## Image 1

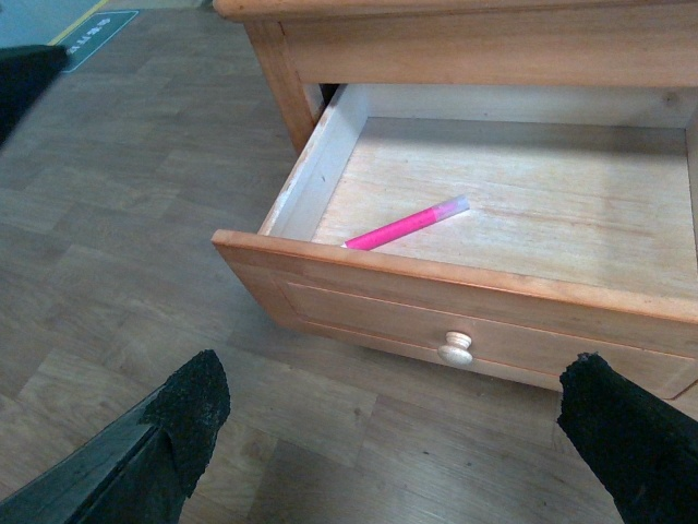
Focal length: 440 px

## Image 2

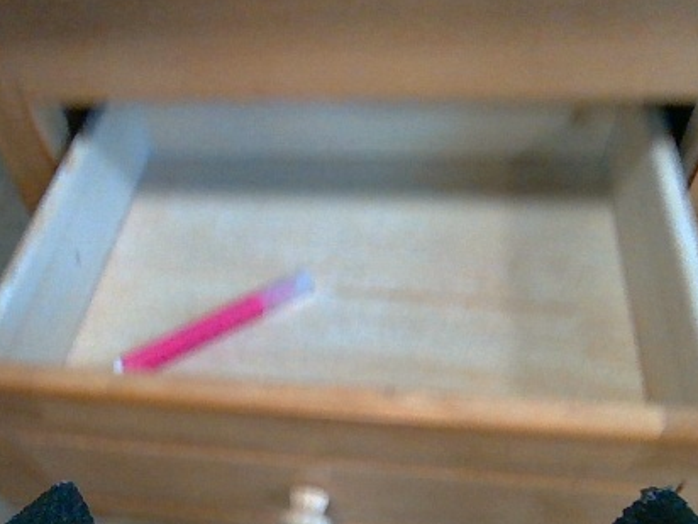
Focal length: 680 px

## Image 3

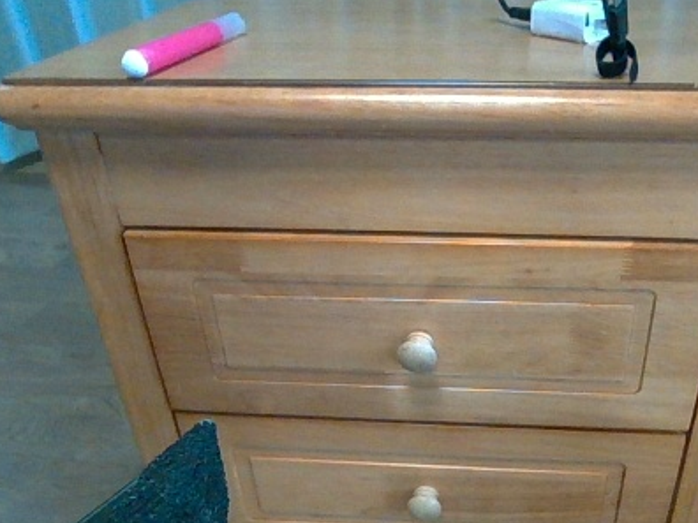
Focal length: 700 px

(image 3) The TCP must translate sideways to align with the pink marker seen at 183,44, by 165 millimetres left.
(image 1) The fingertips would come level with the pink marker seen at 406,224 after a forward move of 312 millimetres.
